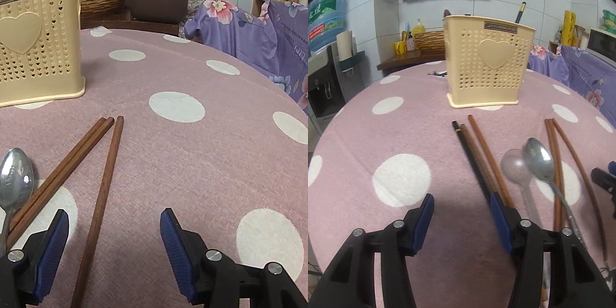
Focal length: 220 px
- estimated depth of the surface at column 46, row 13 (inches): 6.9
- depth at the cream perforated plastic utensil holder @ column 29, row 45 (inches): 7.7
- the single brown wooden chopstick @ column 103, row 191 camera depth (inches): 6.4
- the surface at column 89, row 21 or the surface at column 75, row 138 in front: surface at column 75, row 138
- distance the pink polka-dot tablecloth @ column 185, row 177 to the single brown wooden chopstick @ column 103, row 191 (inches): 2.8
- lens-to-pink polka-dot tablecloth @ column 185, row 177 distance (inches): 7.3
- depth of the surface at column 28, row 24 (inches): 6.9
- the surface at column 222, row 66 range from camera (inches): 15.6
